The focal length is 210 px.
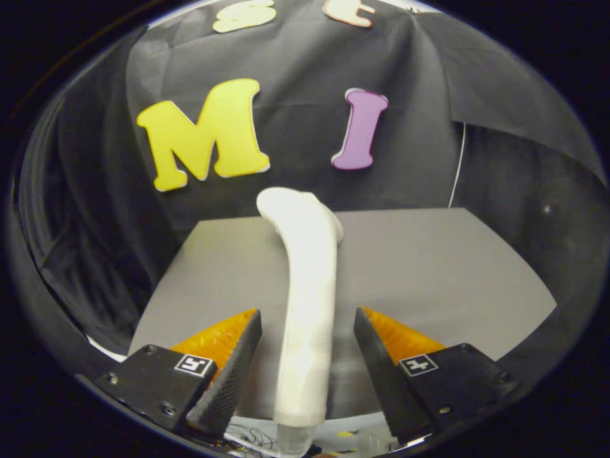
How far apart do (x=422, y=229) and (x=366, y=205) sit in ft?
1.422

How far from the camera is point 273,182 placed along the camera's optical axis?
593mm

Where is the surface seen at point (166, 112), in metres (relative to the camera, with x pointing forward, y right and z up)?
(0.378, -0.396, 0.378)

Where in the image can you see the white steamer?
[306,299]

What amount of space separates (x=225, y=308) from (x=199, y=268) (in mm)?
80

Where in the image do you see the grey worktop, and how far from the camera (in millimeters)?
[439, 267], 206 millimeters

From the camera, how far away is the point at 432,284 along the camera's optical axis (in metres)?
0.184

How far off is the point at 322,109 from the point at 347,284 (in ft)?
1.752

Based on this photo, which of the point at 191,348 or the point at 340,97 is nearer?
the point at 191,348

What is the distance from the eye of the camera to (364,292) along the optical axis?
18.6cm

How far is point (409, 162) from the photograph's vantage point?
57.7 centimetres

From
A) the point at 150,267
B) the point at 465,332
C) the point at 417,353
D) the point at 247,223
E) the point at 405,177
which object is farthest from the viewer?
the point at 405,177

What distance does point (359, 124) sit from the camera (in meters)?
0.526

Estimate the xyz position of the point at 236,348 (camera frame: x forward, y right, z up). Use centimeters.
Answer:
(8.7, -3.8, -7.4)

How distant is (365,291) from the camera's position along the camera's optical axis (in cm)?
18.7

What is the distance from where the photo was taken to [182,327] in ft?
0.471

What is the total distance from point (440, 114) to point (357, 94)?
27.9 cm

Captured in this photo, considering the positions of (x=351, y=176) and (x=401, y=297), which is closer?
(x=401, y=297)

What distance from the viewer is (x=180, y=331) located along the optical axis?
0.138 meters
